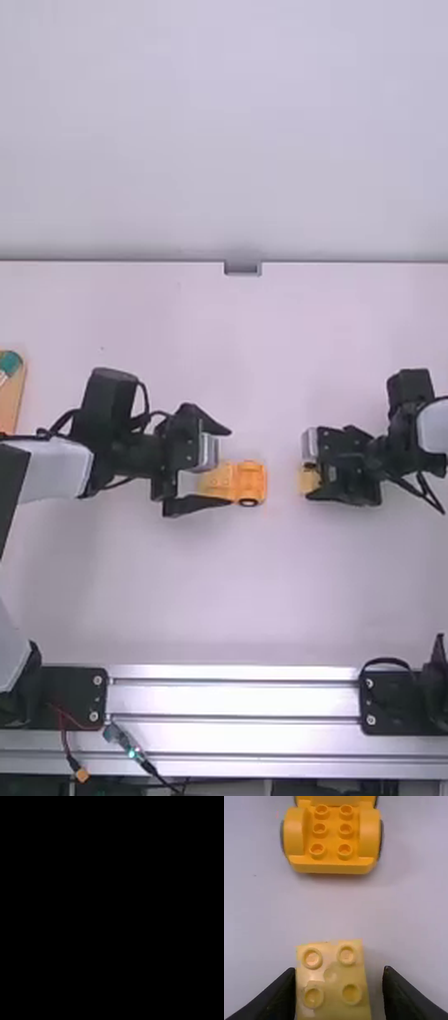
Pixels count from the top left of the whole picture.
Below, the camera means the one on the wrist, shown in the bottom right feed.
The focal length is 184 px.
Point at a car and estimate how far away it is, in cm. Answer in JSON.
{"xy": [331, 840], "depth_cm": 11.1}
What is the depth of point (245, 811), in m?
0.15
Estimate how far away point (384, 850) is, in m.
0.13
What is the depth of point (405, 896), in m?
0.12
